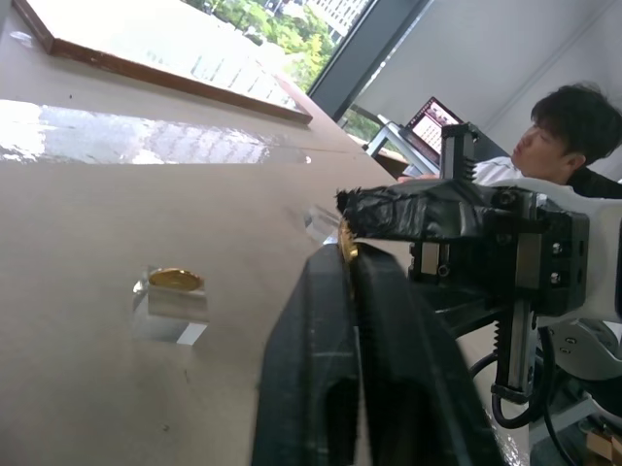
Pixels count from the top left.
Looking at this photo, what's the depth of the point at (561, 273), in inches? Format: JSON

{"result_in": 5.3}

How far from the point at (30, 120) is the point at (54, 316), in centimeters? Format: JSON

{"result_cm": 14.1}

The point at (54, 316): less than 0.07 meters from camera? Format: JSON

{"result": false}

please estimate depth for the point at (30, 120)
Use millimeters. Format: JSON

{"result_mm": 225}

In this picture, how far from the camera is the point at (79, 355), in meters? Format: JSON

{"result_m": 0.145}

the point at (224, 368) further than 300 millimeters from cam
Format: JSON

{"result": false}

